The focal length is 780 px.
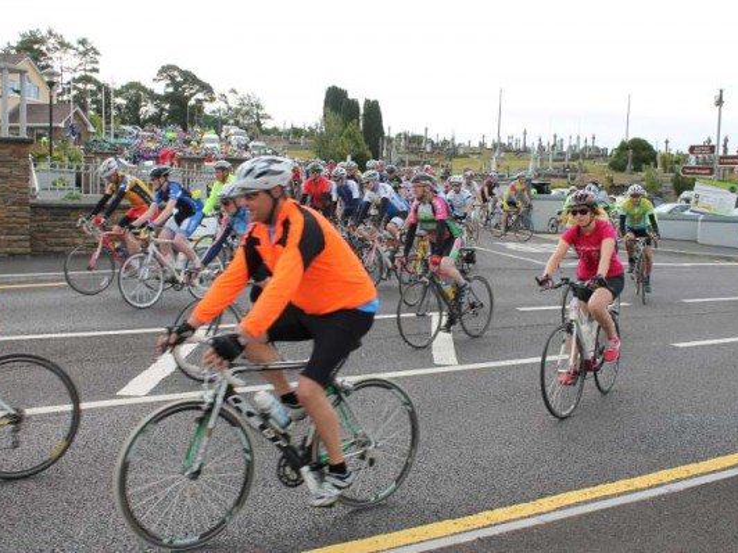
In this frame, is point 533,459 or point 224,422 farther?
point 533,459

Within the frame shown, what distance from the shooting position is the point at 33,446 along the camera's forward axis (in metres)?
5.18

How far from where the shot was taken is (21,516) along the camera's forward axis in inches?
178

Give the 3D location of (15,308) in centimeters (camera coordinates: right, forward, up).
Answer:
(-491, 1101, -44)

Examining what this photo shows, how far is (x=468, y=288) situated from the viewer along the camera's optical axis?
10182 mm

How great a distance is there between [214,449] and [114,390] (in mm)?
3438

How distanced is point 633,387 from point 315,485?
184 inches

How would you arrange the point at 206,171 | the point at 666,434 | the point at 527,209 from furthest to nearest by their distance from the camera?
the point at 527,209 → the point at 206,171 → the point at 666,434

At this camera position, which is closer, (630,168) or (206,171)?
(206,171)

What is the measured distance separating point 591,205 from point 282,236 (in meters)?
4.00

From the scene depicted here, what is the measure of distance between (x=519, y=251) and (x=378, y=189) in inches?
349

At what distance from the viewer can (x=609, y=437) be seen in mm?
6310

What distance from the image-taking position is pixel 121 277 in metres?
11.5

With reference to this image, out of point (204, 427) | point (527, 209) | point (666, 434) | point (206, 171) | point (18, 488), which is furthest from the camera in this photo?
point (527, 209)

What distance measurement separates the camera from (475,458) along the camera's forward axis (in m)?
5.68

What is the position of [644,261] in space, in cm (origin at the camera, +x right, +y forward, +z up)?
(513, 1453, 28)

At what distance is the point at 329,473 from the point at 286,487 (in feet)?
1.57

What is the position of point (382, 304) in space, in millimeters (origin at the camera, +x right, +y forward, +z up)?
(211, 12467, -441)

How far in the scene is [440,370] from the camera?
838 cm

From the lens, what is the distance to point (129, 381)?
747 centimetres

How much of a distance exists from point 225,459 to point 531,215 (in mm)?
29552

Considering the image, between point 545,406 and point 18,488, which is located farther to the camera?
point 545,406

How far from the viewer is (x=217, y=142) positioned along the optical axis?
72008 mm
